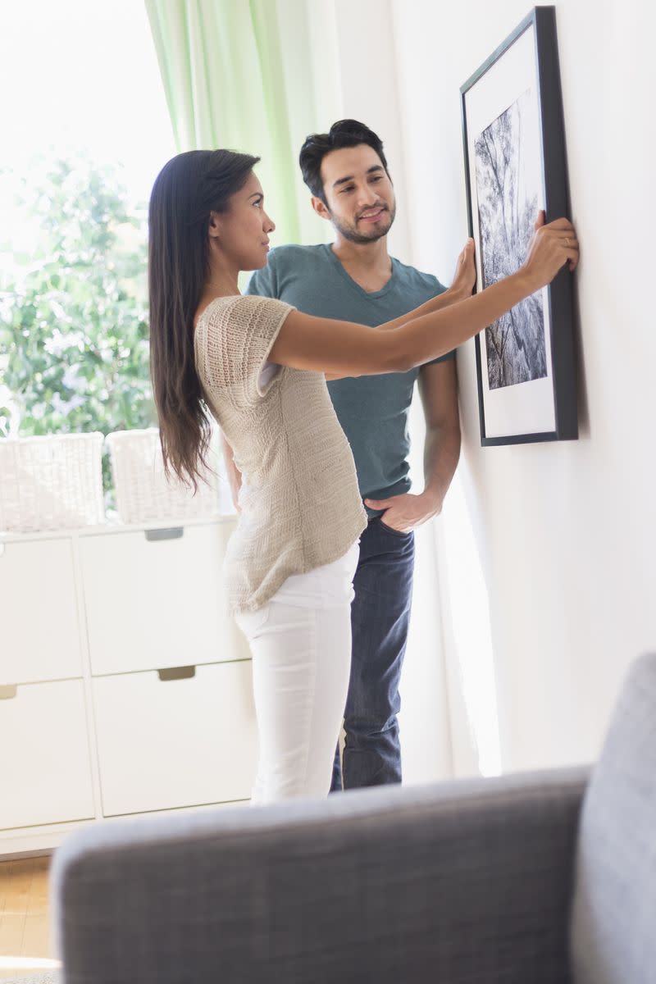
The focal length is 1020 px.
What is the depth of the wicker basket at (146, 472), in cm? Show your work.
Edge pixels: (112, 476), (216, 477)
Actual size ≈ 27.9 cm
Size in pixels = sqrt((216 - 112)^2 + (477 - 476)^2) = 104 px
Distance from the camera = focal length * actual size / size in pixels = 1020 * 27.9 / 104 = 273.6 cm
